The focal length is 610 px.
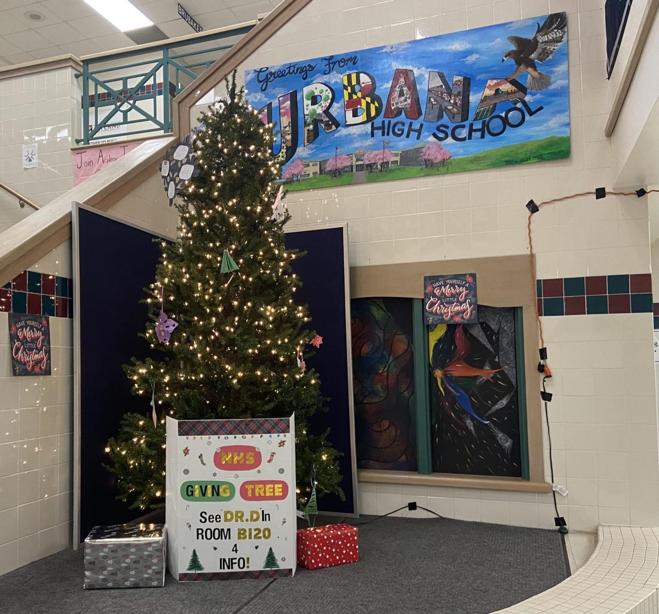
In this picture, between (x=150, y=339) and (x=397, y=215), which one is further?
(x=397, y=215)

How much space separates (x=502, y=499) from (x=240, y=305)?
2.18 meters

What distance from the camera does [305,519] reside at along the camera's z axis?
406cm

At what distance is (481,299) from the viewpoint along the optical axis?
416 cm

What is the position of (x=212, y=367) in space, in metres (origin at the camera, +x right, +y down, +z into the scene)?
(-0.66, 0.34, 3.41)

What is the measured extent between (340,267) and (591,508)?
229 cm

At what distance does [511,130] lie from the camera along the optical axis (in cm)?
417

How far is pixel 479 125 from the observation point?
424 centimetres

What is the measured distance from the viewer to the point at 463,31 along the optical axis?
4297mm

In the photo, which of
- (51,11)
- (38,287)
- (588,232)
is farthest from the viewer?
(51,11)

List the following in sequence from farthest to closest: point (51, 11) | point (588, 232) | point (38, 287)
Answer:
point (51, 11), point (588, 232), point (38, 287)

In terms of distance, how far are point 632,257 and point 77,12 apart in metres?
7.59

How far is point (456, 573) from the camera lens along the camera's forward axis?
3.14 m

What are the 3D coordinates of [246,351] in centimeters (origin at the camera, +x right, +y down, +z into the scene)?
(-47, 25, 339)

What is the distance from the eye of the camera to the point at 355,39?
4.57m

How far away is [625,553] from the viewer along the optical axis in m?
3.32

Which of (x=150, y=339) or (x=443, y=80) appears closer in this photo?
(x=150, y=339)

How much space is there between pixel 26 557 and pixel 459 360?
9.54 ft

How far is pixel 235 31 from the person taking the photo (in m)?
5.65

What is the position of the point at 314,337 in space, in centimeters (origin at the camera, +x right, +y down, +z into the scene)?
(-10, 20, 391)

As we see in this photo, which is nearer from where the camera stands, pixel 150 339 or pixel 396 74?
pixel 150 339

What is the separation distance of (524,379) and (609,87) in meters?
1.99

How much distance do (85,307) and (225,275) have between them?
2.88 ft
